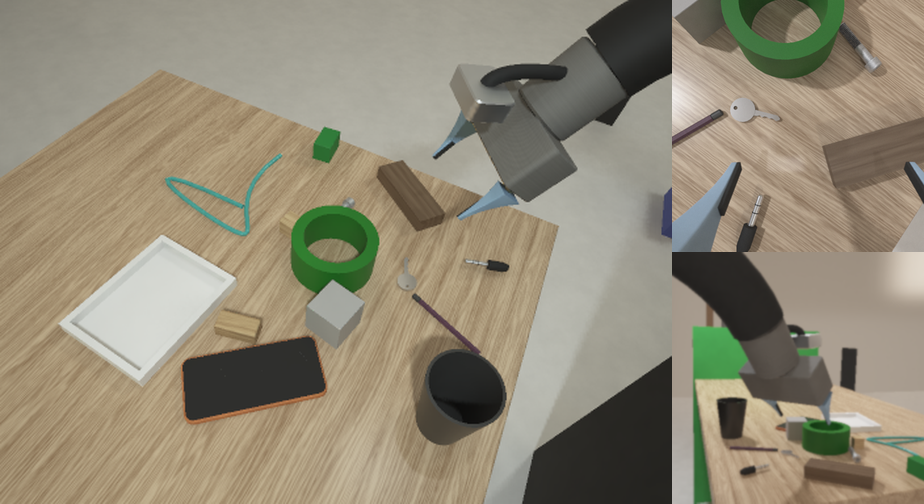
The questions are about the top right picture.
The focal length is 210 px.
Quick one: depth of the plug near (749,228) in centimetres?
Roughly 19.6 centimeters

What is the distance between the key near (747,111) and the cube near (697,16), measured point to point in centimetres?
Roughly 9.5 centimeters

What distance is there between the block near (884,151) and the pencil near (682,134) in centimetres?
Roughly 19.4 centimeters

